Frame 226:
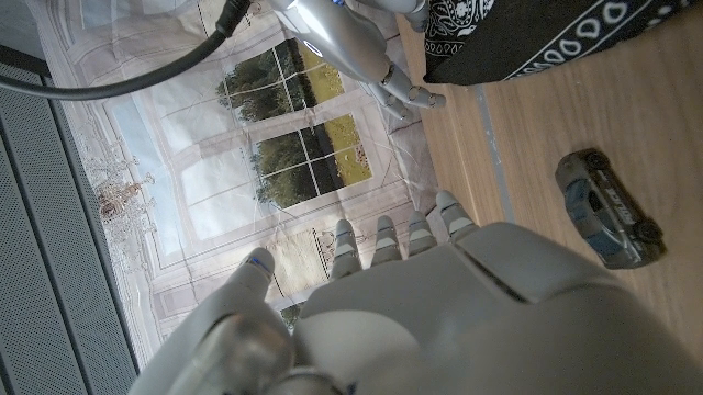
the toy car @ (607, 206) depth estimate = 149 mm
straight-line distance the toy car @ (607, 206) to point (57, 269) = 1710 mm
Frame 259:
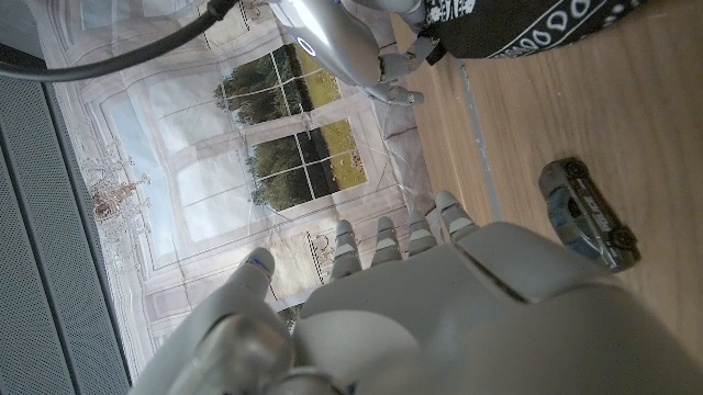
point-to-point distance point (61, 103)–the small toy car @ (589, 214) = 1018 mm
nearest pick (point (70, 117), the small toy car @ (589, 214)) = the small toy car @ (589, 214)
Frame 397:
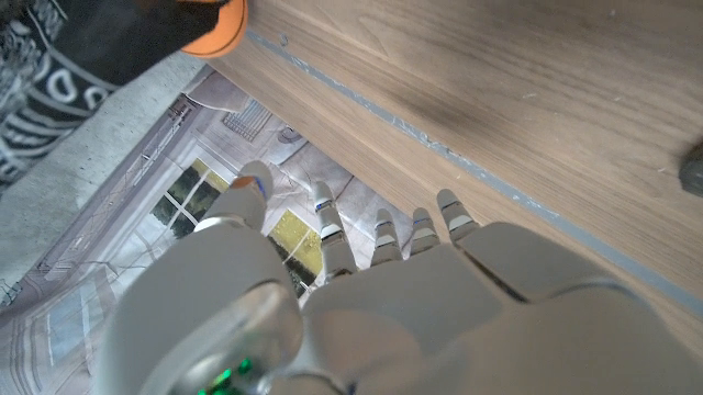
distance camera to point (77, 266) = 680 mm
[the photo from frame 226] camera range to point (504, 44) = 163 mm
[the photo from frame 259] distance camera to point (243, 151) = 539 mm
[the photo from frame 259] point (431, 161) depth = 504 mm
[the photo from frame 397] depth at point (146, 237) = 667 mm
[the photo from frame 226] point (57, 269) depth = 1069 mm
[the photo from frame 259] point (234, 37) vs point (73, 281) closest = point (234, 37)
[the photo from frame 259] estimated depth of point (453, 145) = 373 mm
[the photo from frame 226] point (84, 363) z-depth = 1074 mm
